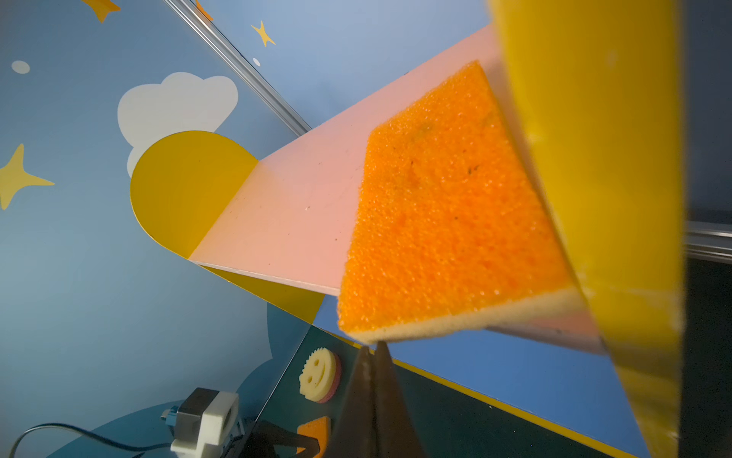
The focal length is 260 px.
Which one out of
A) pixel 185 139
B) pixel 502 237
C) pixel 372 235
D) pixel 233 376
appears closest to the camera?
pixel 502 237

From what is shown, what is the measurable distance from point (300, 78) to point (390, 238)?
1.848 feet

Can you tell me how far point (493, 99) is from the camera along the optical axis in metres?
0.11

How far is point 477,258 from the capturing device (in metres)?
0.07

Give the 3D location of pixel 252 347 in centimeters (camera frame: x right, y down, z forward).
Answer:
(-33.8, 37.6, 74.7)

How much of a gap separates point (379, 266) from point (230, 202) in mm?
441

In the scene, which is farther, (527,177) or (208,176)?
(208,176)

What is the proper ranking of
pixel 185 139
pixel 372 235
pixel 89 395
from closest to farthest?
pixel 372 235
pixel 185 139
pixel 89 395

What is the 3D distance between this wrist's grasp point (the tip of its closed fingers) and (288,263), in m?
0.10

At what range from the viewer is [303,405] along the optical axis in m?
0.62

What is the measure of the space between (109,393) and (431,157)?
34.18 inches

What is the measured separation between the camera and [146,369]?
61.1 centimetres

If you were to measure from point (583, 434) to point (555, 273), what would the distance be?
27.8cm

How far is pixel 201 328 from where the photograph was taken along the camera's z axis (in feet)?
2.19

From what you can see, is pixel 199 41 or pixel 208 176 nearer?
pixel 208 176

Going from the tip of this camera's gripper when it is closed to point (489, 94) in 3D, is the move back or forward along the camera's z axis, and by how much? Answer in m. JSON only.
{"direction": "forward", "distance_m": 0.019}

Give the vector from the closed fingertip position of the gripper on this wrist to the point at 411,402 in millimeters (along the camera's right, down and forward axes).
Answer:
(78, 280, 374)

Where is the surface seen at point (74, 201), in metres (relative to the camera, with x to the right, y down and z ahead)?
(-0.593, -0.013, 0.516)

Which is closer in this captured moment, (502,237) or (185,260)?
(502,237)

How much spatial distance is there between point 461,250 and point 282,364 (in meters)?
0.90

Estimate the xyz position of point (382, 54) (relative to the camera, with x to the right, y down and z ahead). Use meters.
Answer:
(0.021, -0.218, 0.387)

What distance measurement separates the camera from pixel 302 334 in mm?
825

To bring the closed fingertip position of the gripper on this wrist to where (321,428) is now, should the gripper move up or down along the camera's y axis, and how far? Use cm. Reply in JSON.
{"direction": "down", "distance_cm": 37.5}

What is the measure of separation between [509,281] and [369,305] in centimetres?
4.6

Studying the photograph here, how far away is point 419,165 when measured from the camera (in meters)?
0.12

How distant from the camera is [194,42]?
0.60m

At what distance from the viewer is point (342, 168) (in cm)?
21.6
